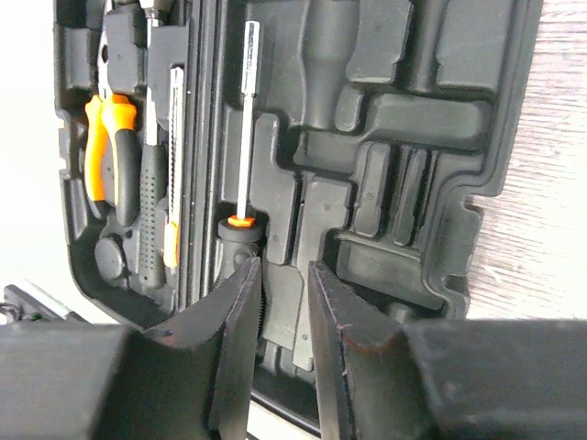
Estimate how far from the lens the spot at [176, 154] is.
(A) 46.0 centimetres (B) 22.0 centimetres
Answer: (B)
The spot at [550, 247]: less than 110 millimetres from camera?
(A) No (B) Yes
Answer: (A)
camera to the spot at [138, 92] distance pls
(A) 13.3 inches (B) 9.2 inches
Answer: (B)
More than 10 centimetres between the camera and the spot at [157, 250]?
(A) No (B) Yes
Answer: (B)
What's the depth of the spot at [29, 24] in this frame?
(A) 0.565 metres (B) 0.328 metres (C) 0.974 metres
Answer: (B)
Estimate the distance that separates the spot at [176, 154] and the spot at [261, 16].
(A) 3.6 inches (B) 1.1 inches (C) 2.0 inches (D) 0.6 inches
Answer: (A)
